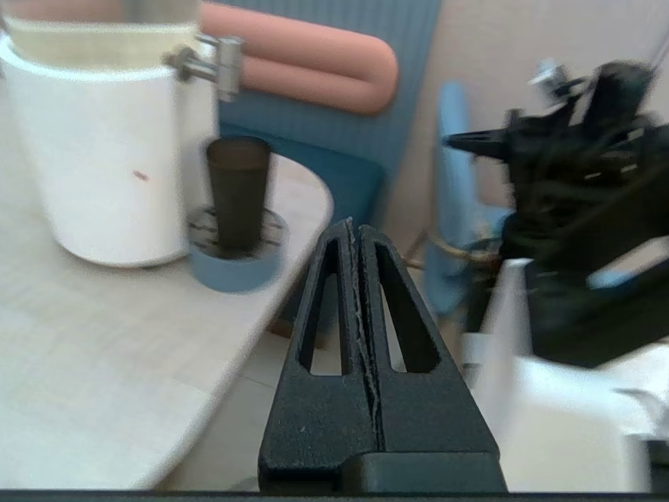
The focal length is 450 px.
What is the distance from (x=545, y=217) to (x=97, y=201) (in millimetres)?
548

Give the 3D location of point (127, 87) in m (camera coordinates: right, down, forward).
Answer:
(-0.200, -0.157, 0.425)

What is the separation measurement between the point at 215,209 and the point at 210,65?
0.154 metres

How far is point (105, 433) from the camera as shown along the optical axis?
15.99 inches

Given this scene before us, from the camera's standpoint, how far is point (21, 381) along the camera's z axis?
43.5cm

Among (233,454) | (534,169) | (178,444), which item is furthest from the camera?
(233,454)

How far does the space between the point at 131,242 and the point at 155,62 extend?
0.206 metres

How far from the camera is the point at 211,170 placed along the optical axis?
18.79 inches

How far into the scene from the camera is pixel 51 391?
1.409ft

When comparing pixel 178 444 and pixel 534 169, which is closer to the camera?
pixel 178 444

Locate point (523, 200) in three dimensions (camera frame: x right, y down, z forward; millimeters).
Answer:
(248, -66, 612)

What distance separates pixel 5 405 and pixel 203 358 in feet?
0.625

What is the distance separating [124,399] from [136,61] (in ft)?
1.088

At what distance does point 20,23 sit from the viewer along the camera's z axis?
411 millimetres

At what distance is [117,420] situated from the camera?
0.417 m

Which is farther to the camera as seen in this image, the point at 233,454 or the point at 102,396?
the point at 233,454

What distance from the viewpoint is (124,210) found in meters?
0.496

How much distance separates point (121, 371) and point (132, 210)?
17.7 cm

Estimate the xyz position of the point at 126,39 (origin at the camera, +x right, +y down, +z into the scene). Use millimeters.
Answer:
(-192, -195, 408)

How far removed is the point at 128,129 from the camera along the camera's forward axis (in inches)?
17.55

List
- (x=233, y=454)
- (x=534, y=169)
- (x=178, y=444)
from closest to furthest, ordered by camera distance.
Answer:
(x=178, y=444) → (x=534, y=169) → (x=233, y=454)

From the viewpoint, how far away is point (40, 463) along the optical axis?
0.378 m
